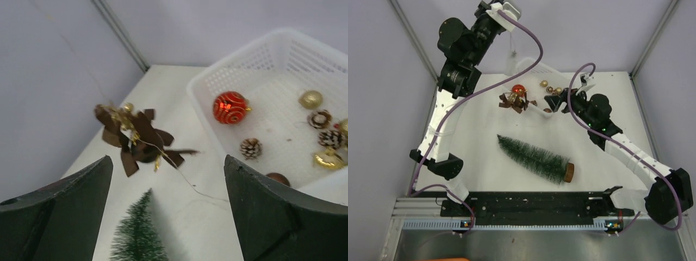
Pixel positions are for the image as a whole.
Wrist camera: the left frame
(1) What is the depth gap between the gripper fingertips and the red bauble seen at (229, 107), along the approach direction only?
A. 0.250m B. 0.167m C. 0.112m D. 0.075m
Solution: A.
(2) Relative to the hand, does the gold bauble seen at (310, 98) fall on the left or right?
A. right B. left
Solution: A.
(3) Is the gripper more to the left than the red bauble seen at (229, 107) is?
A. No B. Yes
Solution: B.
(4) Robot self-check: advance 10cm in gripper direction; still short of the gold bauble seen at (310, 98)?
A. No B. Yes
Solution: B.
